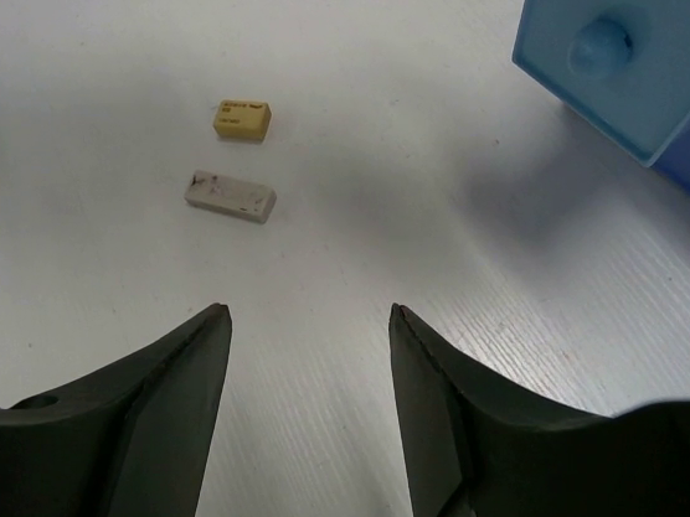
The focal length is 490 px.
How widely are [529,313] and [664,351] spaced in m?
0.064

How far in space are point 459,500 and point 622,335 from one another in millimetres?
205

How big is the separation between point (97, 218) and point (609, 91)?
0.294 metres

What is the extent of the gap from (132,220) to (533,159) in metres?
0.250

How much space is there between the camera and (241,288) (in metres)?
0.280

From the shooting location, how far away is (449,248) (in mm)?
272

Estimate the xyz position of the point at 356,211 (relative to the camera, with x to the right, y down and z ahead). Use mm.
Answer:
(7, -28, 289)

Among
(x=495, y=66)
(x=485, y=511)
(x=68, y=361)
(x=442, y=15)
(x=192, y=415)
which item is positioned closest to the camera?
(x=485, y=511)

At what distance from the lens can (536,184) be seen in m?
0.280

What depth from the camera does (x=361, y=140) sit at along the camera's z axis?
0.307 m

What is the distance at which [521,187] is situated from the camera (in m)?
0.280

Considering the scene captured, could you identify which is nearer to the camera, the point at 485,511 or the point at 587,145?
the point at 485,511

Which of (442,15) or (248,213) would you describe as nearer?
(248,213)

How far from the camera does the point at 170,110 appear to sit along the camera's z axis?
13.34 inches

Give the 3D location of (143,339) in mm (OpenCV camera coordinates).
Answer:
(-117, 47, 276)

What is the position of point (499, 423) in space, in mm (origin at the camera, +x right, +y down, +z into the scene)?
(20, 22, 64)

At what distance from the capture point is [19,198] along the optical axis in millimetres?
328

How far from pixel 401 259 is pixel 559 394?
104 mm

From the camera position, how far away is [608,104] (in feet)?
0.624

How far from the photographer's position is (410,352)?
119 mm

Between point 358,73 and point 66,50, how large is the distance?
24.1 centimetres

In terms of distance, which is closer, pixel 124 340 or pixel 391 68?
pixel 124 340

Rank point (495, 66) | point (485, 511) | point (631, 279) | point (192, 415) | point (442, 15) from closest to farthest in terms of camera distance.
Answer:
point (485, 511), point (192, 415), point (631, 279), point (495, 66), point (442, 15)
